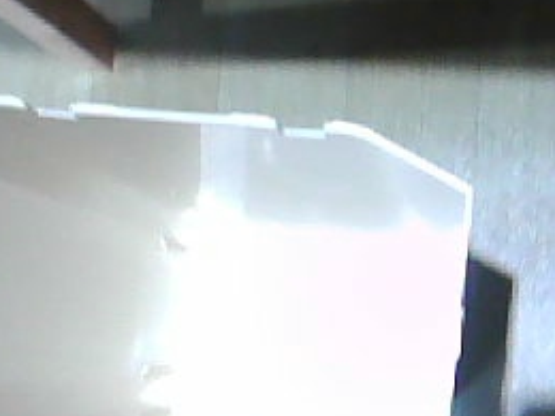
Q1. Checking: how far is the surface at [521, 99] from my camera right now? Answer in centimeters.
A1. 100.0

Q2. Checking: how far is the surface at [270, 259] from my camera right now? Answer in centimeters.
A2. 77.1

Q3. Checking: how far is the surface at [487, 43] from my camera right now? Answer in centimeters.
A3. 101.3

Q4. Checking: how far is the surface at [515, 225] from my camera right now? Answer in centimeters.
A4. 98.1

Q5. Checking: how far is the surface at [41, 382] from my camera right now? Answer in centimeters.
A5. 79.3

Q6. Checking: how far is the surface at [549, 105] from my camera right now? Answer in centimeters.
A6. 99.4

